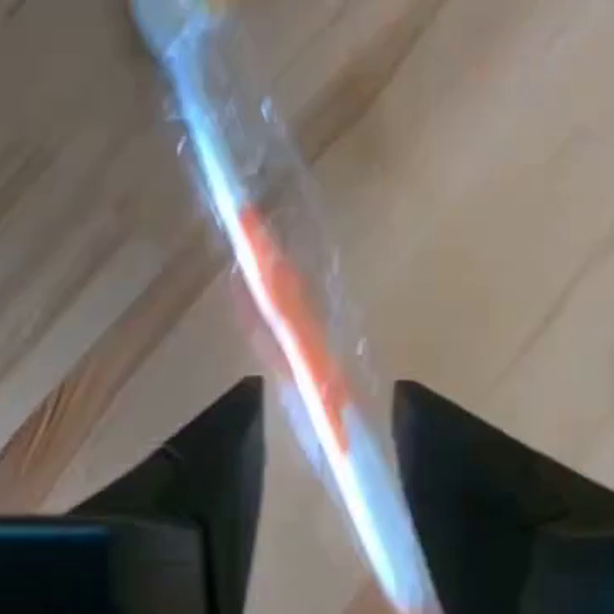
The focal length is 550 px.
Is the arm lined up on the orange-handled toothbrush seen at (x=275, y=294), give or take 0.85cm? No
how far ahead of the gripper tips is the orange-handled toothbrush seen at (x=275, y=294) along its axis Around 2.4cm
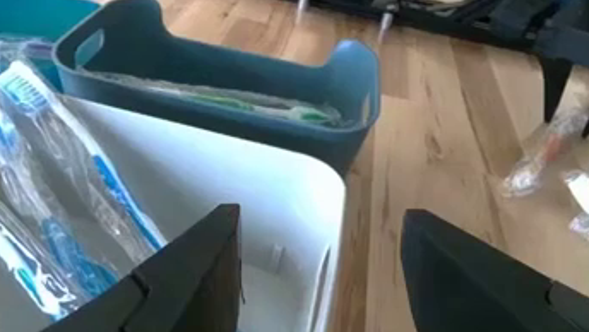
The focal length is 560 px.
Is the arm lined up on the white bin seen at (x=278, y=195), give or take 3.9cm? No
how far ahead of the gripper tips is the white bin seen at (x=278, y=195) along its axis Around 17.1cm
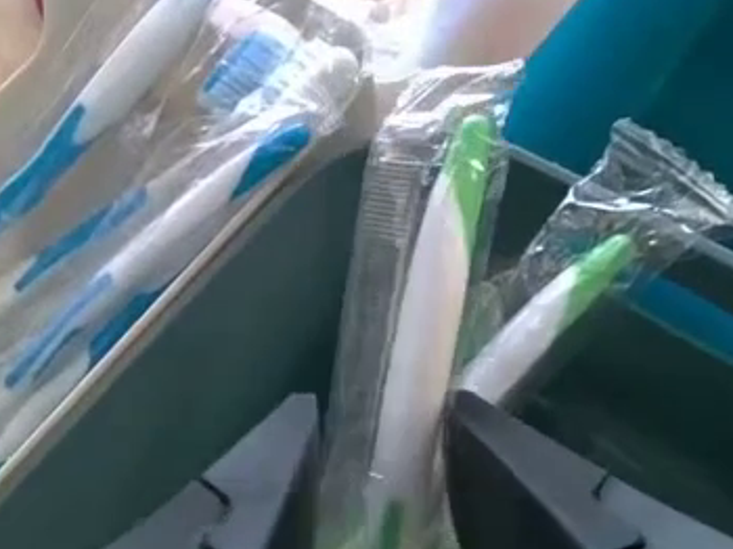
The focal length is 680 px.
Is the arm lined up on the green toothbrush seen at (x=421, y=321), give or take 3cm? Yes
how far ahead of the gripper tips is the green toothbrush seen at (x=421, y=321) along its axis Around 1.5cm
